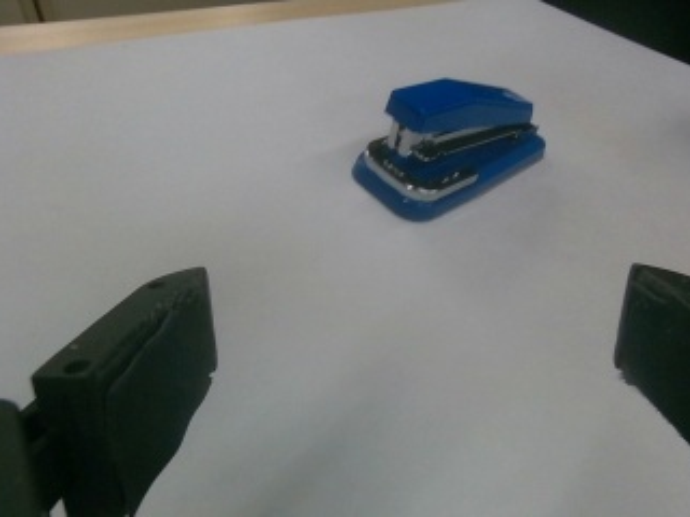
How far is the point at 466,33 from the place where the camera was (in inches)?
18.04

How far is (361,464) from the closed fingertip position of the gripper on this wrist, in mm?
72

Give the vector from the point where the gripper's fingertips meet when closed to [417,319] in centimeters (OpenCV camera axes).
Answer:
(1.4, 1.9, 8.3)

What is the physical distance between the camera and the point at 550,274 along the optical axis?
225mm

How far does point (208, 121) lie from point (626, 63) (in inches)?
17.19

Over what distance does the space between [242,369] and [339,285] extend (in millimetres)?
56

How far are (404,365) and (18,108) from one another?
0.25 m

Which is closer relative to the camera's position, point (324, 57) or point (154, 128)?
point (154, 128)

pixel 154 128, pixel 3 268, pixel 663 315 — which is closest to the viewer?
pixel 663 315

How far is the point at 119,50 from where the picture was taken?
0.33m

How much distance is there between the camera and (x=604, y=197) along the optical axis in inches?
11.08

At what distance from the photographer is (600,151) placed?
0.32 meters

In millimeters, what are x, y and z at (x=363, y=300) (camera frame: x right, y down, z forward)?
(8, 18, 198)

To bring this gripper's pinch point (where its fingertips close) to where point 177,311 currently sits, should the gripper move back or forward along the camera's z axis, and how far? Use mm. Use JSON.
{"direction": "back", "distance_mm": 32}

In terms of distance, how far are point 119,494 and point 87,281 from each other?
0.14 meters

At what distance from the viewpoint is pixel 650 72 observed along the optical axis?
0.46 metres

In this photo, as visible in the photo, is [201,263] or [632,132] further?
[632,132]

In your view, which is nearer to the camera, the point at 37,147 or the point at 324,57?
the point at 37,147

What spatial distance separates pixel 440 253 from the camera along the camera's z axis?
0.740 feet

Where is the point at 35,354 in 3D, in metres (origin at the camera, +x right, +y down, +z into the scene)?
(-0.105, 0.033, 0.162)

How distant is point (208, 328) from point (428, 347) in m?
0.12

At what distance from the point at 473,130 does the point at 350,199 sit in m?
0.08

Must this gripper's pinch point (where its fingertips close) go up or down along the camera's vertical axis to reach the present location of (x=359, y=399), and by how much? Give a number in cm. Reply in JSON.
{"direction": "down", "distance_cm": 4.4}

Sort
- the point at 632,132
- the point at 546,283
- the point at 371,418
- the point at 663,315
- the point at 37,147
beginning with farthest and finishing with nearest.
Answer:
the point at 632,132, the point at 37,147, the point at 546,283, the point at 371,418, the point at 663,315

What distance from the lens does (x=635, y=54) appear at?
0.50 meters

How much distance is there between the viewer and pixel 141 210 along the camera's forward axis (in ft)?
0.72

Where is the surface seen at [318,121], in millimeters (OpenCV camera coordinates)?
(-17, -87, 297)
